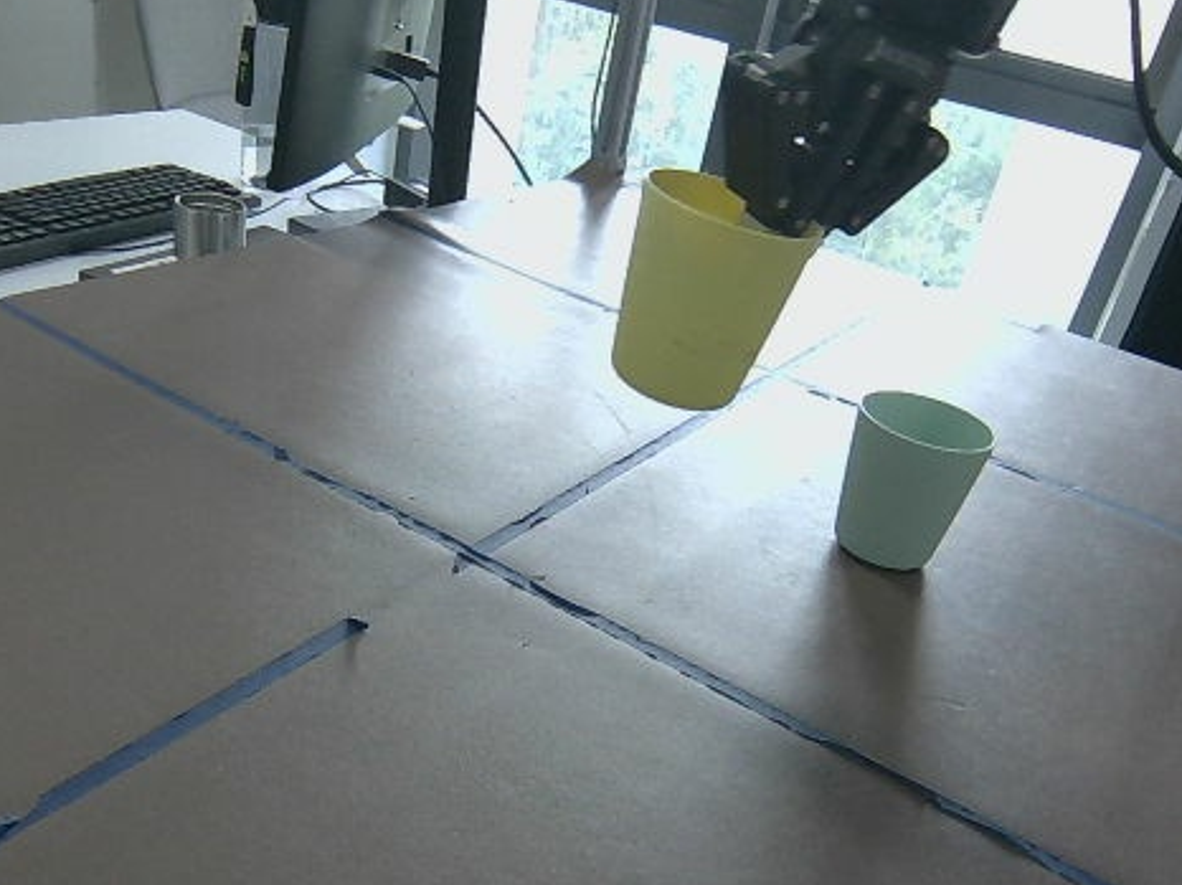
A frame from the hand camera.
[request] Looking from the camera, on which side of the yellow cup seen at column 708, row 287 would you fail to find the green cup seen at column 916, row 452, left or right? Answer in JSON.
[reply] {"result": "left"}
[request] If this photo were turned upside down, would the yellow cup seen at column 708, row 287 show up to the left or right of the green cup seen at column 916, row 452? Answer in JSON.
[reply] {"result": "right"}
